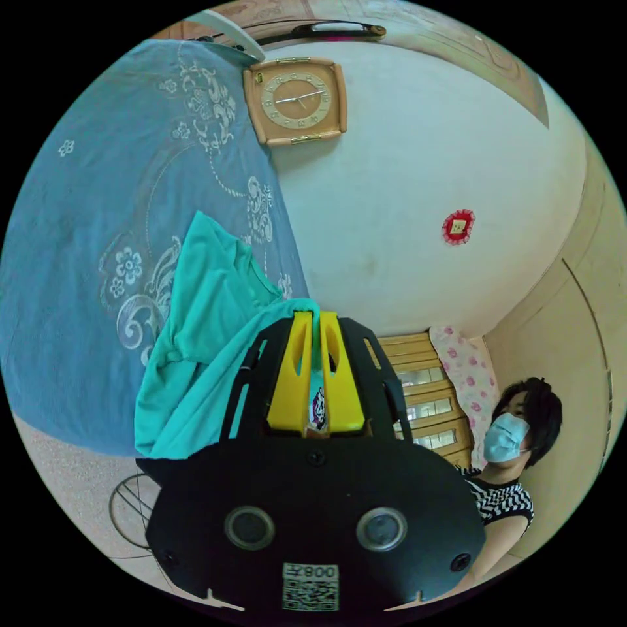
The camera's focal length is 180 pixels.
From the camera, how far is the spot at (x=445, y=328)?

Approx. 219.3cm.

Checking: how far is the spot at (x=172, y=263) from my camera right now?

Approx. 22.1cm.

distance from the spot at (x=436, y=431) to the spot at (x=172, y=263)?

Approx. 261.5cm.

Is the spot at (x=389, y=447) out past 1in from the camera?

Yep.

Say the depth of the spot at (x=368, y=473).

Approx. 4.2cm.

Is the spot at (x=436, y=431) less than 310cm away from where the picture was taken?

Yep.

